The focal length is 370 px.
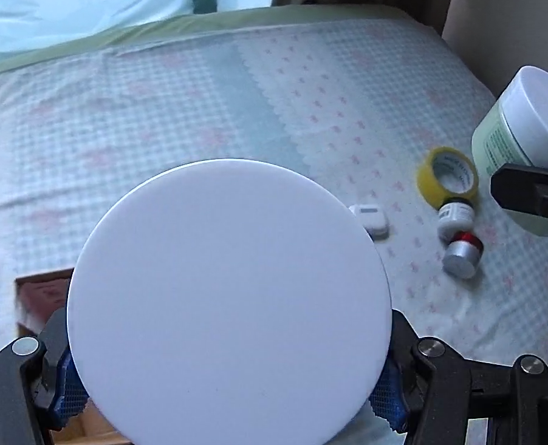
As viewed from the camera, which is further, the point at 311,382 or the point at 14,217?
the point at 14,217

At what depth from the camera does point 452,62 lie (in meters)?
0.74

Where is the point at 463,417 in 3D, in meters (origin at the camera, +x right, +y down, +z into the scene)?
(0.036, 0.037, 0.057)

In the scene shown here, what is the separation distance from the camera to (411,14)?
90.5 cm

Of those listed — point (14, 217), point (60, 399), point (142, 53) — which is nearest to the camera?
point (60, 399)

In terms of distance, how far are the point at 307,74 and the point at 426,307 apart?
1.440 ft

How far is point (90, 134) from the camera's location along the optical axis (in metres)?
0.51

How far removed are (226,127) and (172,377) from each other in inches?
20.52

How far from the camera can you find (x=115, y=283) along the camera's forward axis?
66 millimetres

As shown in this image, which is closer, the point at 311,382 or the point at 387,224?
the point at 311,382

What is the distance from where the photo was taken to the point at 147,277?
0.07m

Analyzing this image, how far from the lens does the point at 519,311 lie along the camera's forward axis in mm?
461

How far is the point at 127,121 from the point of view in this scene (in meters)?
0.53

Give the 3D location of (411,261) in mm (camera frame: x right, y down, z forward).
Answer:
(188, 56, 488)

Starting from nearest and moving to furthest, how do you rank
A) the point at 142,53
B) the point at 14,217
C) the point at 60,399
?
the point at 60,399 → the point at 14,217 → the point at 142,53

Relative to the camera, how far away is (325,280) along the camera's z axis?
0.07m

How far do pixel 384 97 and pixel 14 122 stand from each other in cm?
65.1

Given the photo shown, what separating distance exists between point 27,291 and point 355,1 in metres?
0.94

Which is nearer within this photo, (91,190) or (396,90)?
(91,190)

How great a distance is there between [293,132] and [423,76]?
339mm

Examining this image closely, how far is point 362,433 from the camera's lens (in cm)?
37.1

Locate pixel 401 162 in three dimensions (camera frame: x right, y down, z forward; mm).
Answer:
(203, -91, 566)

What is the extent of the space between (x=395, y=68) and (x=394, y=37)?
12.0cm
